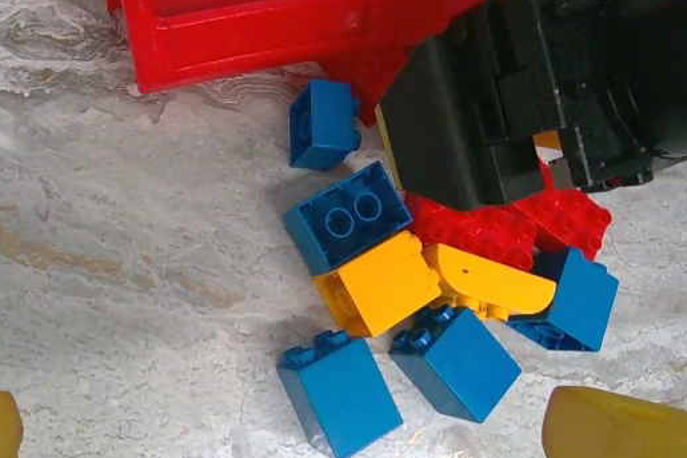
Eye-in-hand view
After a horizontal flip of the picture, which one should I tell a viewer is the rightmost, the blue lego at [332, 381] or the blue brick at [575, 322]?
The blue lego

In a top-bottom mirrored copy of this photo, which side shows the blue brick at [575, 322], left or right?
Right

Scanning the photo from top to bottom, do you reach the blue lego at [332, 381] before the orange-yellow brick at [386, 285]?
No

